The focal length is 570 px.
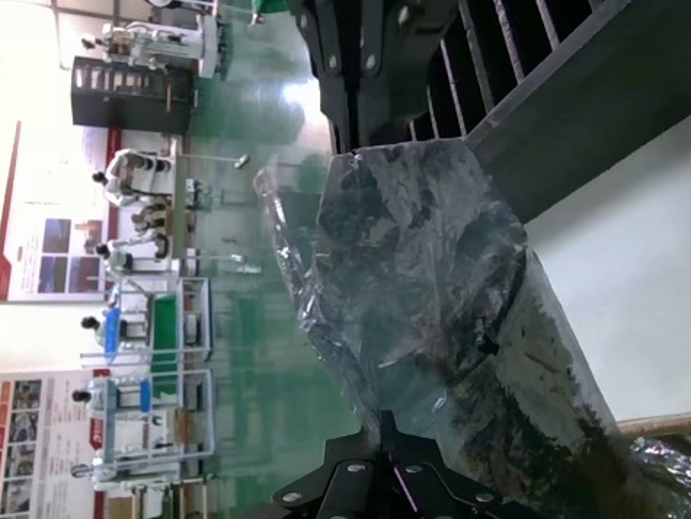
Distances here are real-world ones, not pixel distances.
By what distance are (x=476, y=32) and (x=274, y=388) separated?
4149mm

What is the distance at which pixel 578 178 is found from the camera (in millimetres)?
499

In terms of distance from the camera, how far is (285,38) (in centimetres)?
435.5

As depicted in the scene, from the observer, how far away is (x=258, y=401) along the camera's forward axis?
15.727 feet

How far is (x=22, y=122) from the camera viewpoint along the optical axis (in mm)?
7527

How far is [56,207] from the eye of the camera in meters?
7.300

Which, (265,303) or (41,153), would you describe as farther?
(41,153)

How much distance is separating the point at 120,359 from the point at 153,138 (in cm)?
310.8

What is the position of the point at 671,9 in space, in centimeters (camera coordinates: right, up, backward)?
(18.0, 13.8, -30.1)

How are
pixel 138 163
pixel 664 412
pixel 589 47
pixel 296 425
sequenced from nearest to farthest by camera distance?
pixel 589 47 < pixel 664 412 < pixel 296 425 < pixel 138 163

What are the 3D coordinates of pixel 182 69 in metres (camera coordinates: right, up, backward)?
(-2.051, 2.401, -7.063)

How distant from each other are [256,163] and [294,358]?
1.918 m

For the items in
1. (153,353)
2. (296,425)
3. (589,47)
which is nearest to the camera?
(589,47)

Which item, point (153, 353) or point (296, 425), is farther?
point (153, 353)

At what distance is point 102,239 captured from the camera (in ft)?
24.003

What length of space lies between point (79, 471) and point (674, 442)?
22.425 ft

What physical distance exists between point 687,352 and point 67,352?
7454 millimetres

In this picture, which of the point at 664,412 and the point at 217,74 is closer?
the point at 664,412

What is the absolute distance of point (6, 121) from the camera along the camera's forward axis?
7478 millimetres

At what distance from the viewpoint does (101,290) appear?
7.168 metres

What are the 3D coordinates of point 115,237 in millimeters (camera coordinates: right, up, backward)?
(-2994, 291, -7472)

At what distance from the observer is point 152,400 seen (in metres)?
6.224

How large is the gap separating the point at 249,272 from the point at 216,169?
2.025 m
